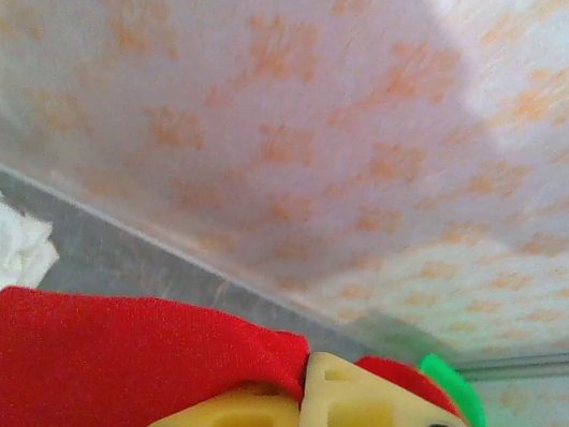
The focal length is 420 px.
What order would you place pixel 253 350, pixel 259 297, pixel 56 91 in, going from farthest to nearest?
pixel 259 297
pixel 56 91
pixel 253 350

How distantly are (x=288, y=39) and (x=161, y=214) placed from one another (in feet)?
0.871

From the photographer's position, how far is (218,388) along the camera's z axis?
0.255ft

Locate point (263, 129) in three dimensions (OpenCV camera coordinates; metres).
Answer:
(-0.017, -0.068, 0.346)

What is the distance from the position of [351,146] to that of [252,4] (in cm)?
14.0

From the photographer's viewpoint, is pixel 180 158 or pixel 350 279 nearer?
pixel 180 158

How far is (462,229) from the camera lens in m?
0.438

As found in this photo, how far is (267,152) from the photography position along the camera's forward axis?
1.210 ft

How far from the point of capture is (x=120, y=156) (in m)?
0.393

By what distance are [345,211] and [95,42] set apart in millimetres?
265

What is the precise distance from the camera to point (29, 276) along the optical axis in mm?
364

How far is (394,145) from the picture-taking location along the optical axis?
13.57 inches

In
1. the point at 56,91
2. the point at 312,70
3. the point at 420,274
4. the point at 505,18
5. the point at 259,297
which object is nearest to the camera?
the point at 505,18

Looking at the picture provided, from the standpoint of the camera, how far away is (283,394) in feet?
0.244

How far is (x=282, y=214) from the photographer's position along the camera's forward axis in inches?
17.65

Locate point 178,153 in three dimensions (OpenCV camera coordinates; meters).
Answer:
(-0.094, -0.053, 0.382)

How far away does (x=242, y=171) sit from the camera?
394 mm

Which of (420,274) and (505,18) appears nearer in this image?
(505,18)

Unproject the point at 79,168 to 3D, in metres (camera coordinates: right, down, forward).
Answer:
(-0.198, -0.043, 0.415)

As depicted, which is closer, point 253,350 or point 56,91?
point 253,350

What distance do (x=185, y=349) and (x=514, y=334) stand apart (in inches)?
29.32

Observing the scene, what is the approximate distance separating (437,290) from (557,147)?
291mm

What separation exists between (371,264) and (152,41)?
0.358 metres
